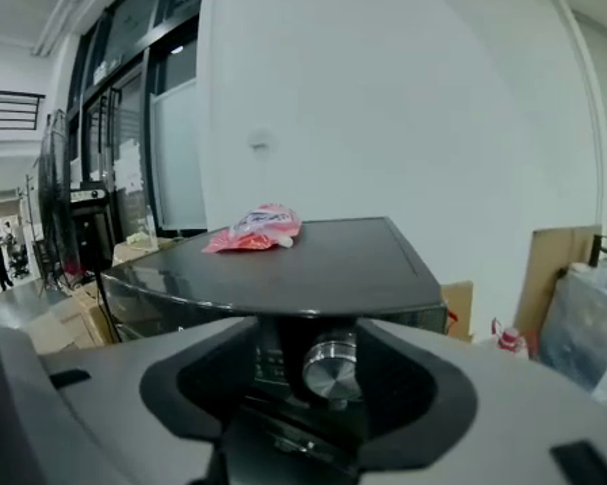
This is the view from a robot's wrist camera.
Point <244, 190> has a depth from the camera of 100.0 cm.
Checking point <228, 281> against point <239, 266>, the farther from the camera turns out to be point <239, 266>.
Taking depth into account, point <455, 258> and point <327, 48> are 113.8 cm apart.
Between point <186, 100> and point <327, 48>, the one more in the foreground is point <327, 48>.
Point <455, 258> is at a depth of 81.6 cm.
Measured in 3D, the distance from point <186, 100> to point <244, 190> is 112.5 cm.
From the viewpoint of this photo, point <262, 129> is 89.0 cm away.
